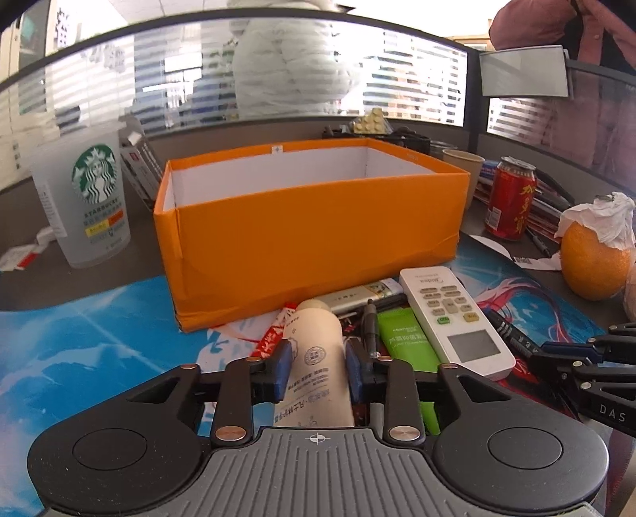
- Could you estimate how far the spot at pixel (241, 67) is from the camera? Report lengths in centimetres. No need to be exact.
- 41 centimetres
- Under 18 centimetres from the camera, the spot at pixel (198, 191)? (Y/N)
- N
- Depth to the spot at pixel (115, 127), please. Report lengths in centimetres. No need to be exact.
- 28 centimetres
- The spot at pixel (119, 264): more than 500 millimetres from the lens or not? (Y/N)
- N
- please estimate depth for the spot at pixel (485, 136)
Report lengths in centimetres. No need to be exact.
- 60 centimetres
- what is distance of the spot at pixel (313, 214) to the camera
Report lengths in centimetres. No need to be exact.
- 21 centimetres
